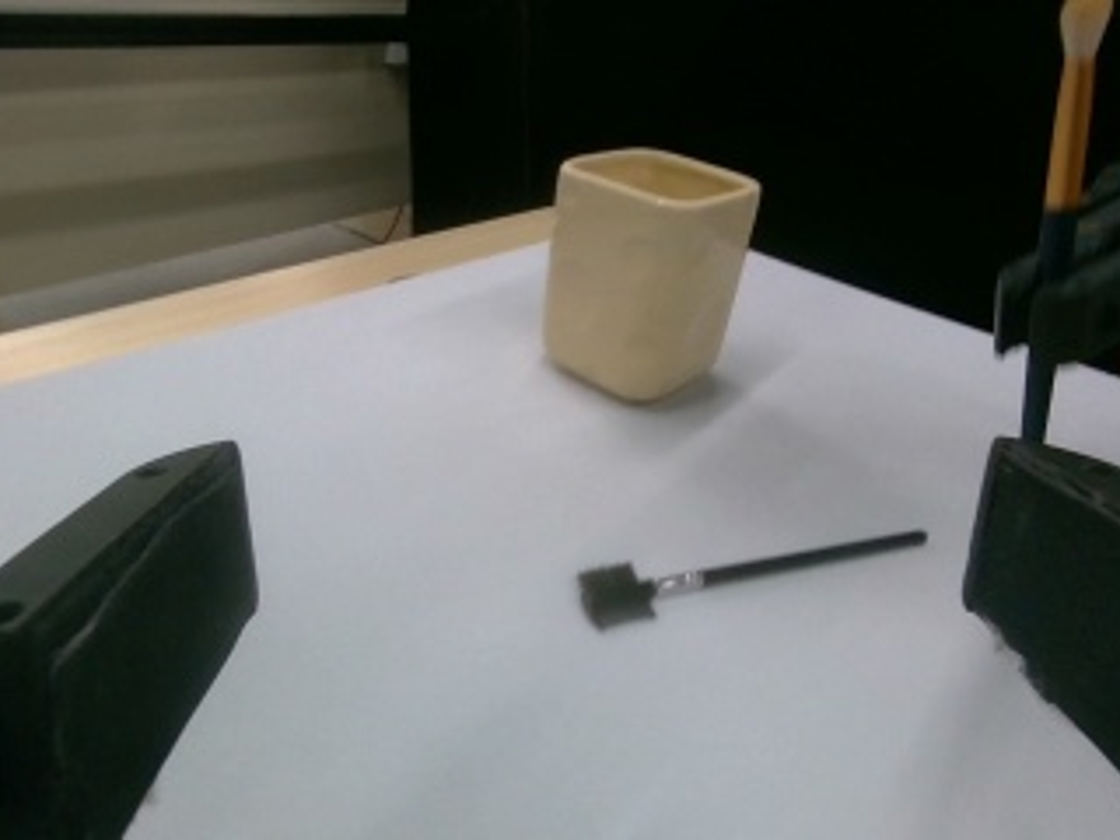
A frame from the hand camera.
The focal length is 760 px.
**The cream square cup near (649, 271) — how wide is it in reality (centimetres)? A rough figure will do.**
~10 cm

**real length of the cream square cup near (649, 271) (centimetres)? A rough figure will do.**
~14 cm

